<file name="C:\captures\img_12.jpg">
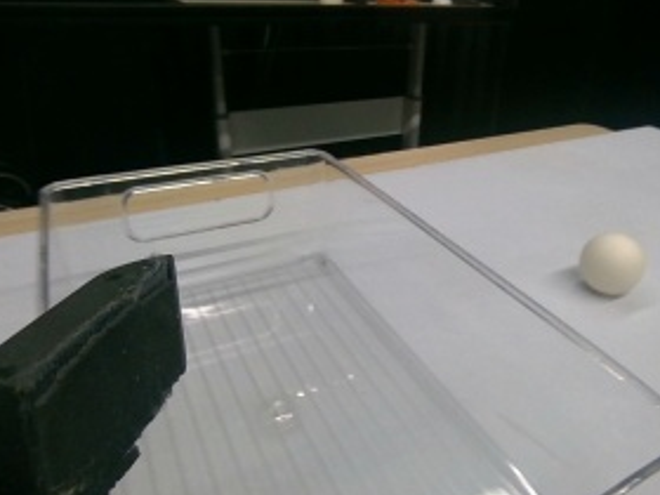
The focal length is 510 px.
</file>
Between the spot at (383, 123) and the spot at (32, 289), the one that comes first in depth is the spot at (32, 289).
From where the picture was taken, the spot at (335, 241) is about 14 inches away.
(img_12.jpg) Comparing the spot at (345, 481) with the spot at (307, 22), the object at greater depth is the spot at (307, 22).
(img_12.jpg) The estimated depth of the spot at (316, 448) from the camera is 9 inches.
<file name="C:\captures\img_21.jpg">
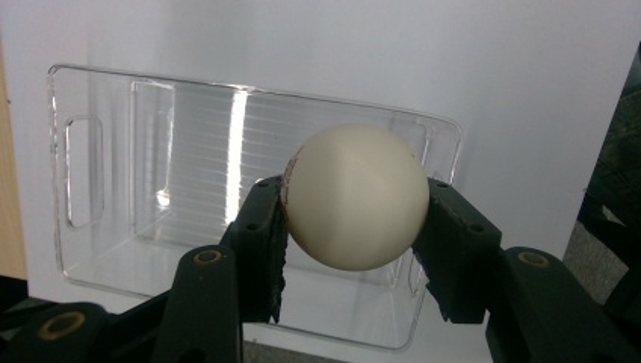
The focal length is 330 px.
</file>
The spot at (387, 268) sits 12 inches from the camera.
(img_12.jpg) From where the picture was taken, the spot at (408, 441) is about 9 inches away.
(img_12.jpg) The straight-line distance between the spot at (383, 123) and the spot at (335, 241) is 69 inches.
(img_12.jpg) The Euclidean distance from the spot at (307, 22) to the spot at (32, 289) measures 38 inches.
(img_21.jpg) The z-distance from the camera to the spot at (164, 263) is 13 inches.
